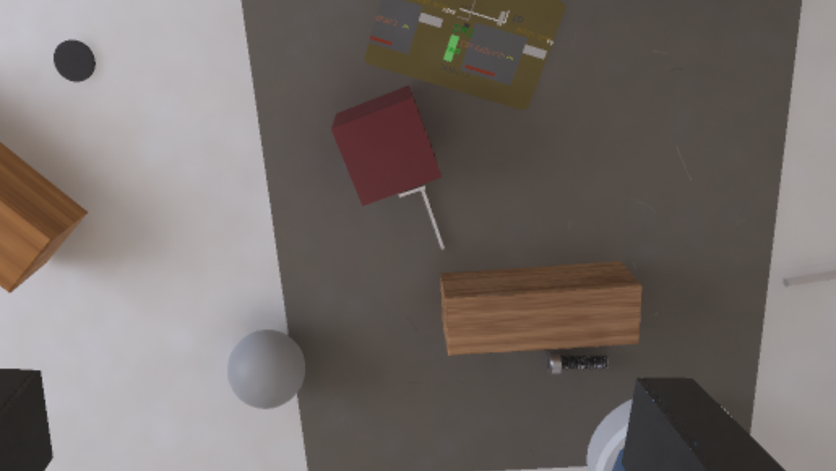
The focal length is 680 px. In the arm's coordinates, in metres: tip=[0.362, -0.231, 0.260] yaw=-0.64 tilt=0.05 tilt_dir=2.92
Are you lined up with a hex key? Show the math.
Hex key: at (429, 211)
Spot straight below the gripper: (365, 150)
Error right in the picture ~ 0.034 m
Error up in the picture ~ -0.041 m
Picture right, in the arm's axes = (cos(yaw), sin(yaw)) = (cos(-0.64), sin(-0.64)) = (0.802, -0.597)
Picture up, in the arm's axes = (-sin(yaw), cos(yaw)) = (0.597, 0.802)
Move = error right * picture right + error up * picture up = 0.034 * (0.802, -0.597) + (-0.041) * (0.597, 0.802) = (0.003, -0.053) m
Target = tip + move = (0.362, -0.231) + (0.003, -0.053) = (0.365, -0.284) m
Distance to move = sqrt(0.003**2 + (-0.053)**2) = 0.053 m
Lined up (within 0.02 m)? 0.053 >= 0.02, so no
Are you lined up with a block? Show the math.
Block: at (385, 146)
Spot straight below the gripper: (365, 150)
Error right in the picture ~ 0.009 m
Error up in the picture ~ 0.002 m
Picture right, in the arm's axes = (cos(yaw), sin(yaw)) = (cos(-0.64), sin(-0.64)) = (0.802, -0.597)
Picture up, in the arm's axes = (-sin(yaw), cos(yaw)) = (0.597, 0.802)
Move = error right * picture right + error up * picture up = 0.009 * (0.802, -0.597) + 0.002 * (0.597, 0.802) = (0.008, -0.004) m
Target = tip + move = (0.362, -0.231) + (0.008, -0.004) = (0.370, -0.235) m
Distance to move = sqrt(0.008**2 + (-0.004)**2) = 0.009 m
Lined up (within 0.02 m)? 0.009 < 0.02, so yes
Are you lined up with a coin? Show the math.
Coin: at (73, 60)
Spot straight below the gripper: (365, 150)
Error right in the picture ~ -0.148 m
Error up in the picture ~ 0.033 m
Picture right, in the arm's axes = (cos(yaw), sin(yaw)) = (cos(-0.64), sin(-0.64)) = (0.802, -0.597)
Picture up, in the arm's axes = (-sin(yaw), cos(yaw)) = (0.597, 0.802)
Move = error right * picture right + error up * picture up = -0.148 * (0.802, -0.597) + 0.033 * (0.597, 0.802) = (-0.099, 0.115) m
Target = tip + move = (0.362, -0.231) + (-0.099, 0.115) = (0.263, -0.116) m
Distance to move = sqrt((-0.099)**2 + 0.115**2) = 0.152 m
Lined up (within 0.02 m)? 0.152 >= 0.02, so no
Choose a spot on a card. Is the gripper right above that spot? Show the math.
Card: at (463, 31)
Spot straight below the gripper: (365, 150)
Error right in the picture ~ 0.045 m
Error up in the picture ~ 0.051 m
Picture right, in the arm's axes = (cos(yaw), sin(yaw)) = (cos(-0.64), sin(-0.64)) = (0.802, -0.597)
Picture up, in the arm's axes = (-sin(yaw), cos(yaw)) = (0.597, 0.802)
Move = error right * picture right + error up * picture up = 0.045 * (0.802, -0.597) + 0.051 * (0.597, 0.802) = (0.067, 0.014) m
Target = tip + move = (0.362, -0.231) + (0.067, 0.014) = (0.429, -0.217) m
Distance to move = sqrt(0.067**2 + 0.014**2) = 0.068 m
Lined up (within 0.02 m)? 0.068 >= 0.02, so no
